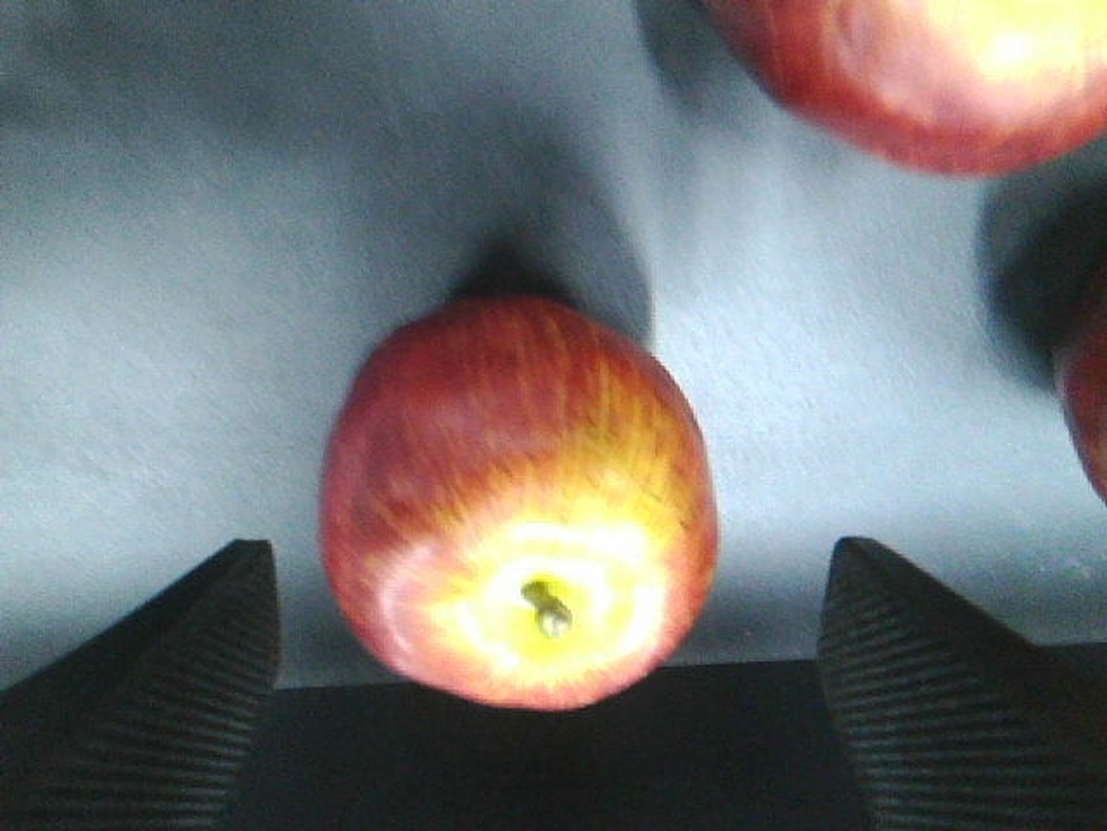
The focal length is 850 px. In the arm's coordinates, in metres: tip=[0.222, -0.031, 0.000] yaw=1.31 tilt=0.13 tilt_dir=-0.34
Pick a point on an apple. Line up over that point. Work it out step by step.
Apple: pixel (502, 483)
Where the gripper would land: (551, 527)
Error right in the picture ≈ -0.008 m
Error up in the picture ≈ 0.005 m
Picture right, in the arm's axes = (cos(yaw), sin(yaw)) = (cos(1.31), sin(1.31)) = (0.258, 0.966)
Picture up, in the arm's axes = (-sin(yaw), cos(yaw)) = (-0.966, 0.258)
Move = error right · picture right + error up · picture up = -0.008 · (0.258, 0.966) + 0.005 · (-0.966, 0.258) = (-0.007, -0.006) m
Goal = tip + move = (0.222, -0.031) + (-0.007, -0.006) = (0.215, -0.037) m
Distance to move = √((-0.007)² + (-0.006)²) = 0.009 m
Lined up before moving (within 0.02 m)? 0.009 < 0.02, so yes
